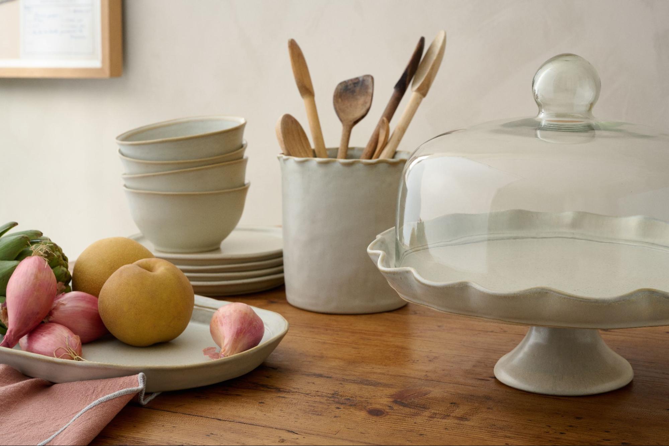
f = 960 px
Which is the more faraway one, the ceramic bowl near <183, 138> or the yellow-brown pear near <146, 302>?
ceramic bowl
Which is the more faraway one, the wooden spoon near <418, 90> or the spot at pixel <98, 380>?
wooden spoon near <418, 90>
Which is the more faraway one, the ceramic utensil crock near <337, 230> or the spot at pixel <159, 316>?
ceramic utensil crock near <337, 230>
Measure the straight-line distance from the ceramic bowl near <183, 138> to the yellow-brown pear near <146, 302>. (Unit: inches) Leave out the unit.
11.9
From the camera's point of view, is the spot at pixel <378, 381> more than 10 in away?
Yes.
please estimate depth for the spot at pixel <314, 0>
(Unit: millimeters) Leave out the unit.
1566
